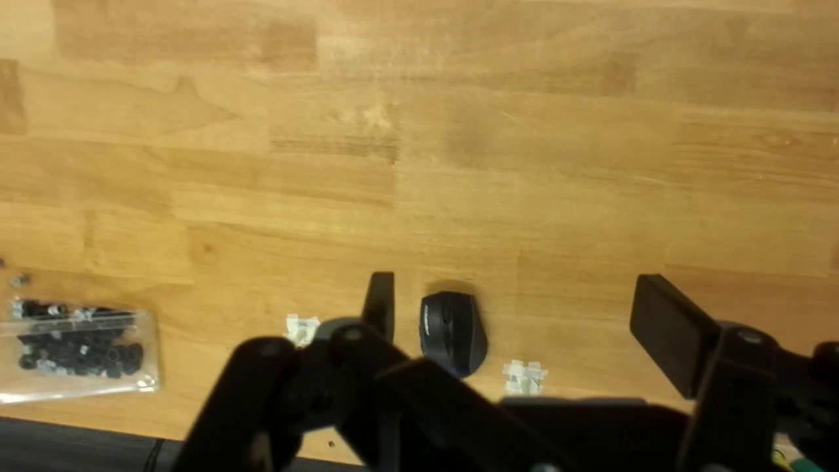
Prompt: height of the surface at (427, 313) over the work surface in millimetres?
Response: 26mm

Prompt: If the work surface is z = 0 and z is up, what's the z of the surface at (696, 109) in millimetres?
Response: 0mm

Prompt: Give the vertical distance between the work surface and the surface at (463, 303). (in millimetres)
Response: 18mm

